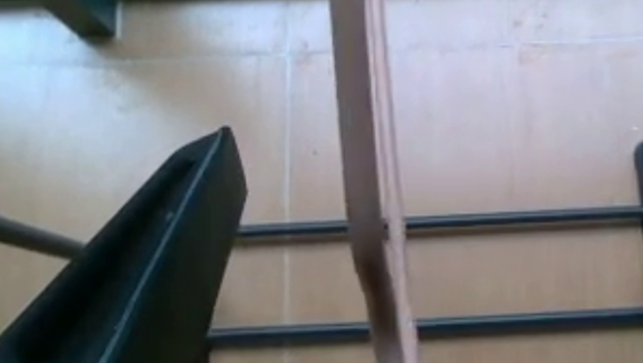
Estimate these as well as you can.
Check: the spot at pixel (564, 44) nearer than 200 cm to camera? Write 1 for yes and 0 for no.
Answer:
1
Does the spot at pixel (542, 113) lie beyond 200 cm of the camera? Write 1 for yes and 0 for no.
Answer:
0
Checking: how far is the spot at pixel (346, 348) from my camera right now? Tell me briefly.
Answer:
Close to 110 cm.
Measure the spot at pixel (497, 152) to the spot at pixel (564, 44), straight line. Tell me briefly.
Answer:
approx 22 cm
